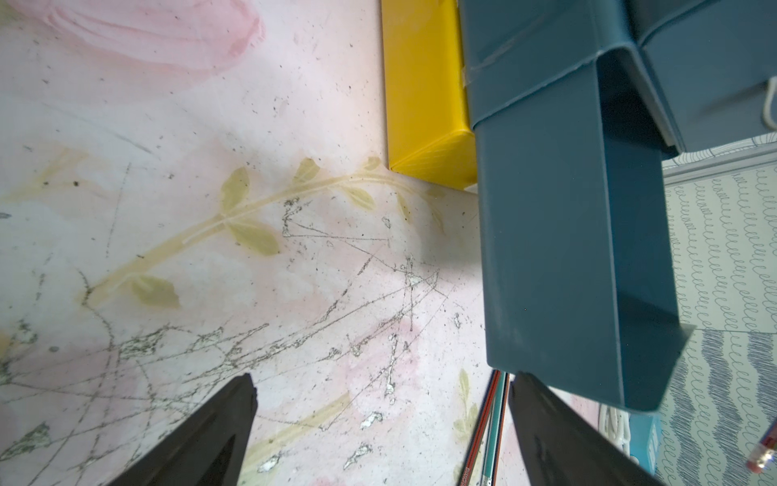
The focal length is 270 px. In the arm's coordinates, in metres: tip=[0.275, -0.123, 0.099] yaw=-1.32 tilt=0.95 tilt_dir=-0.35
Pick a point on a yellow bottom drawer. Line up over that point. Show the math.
Yellow bottom drawer: pixel (424, 96)
Going straight down, the gripper lands at: (295, 362)
Offset right in the image ≈ 0.057 m
Offset up in the image ≈ 0.161 m
Image right, in the arm's axes = (cos(yaw), sin(yaw)) = (cos(-1.32), sin(-1.32)) = (0.248, -0.969)
Image up, in the arm's axes = (-sin(yaw), cos(yaw)) = (0.969, 0.248)
Move = offset right × image right + offset up × image up = 0.057 × (0.248, -0.969) + 0.161 × (0.969, 0.248) = (0.170, -0.015) m
New position = tip + move = (0.275, -0.123) + (0.170, -0.015) = (0.445, -0.138) m
Distance to move = √(0.170² + (-0.015)²) = 0.171 m
Already lined up (within 0.02 m)? 0.171 ≥ 0.02, so no
